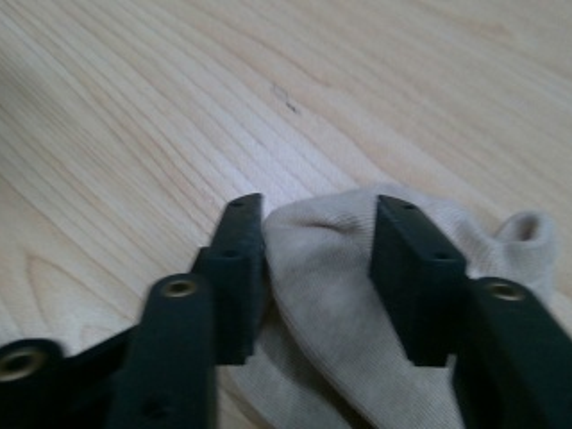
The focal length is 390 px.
Question: If you measured from the camera, how much farther would the point at column 569, row 77 be than the point at column 65, row 299 (m)?
Answer: 0.062m

Question: Which of these is closer to the viewer: the point at column 235, row 74 or the point at column 233, row 302?
Answer: the point at column 233, row 302

Question: From where this photo was taken, how far away is the point at column 252, row 197 (m)?
Answer: 0.101m

Question: Checking: how far is the point at column 220, row 47 from my camera right now (m)?
Answer: 0.173m

Question: the point at column 260, row 149 further than 0.06m from cam
Answer yes or no.
Answer: yes

Question: Using depth, how far is the point at column 65, row 299 from the point at column 235, row 74 (m)?
Answer: 0.108m

Question: how far apart the point at column 220, row 47 and the point at column 569, row 77
Report lengths in m.
Answer: 0.162m

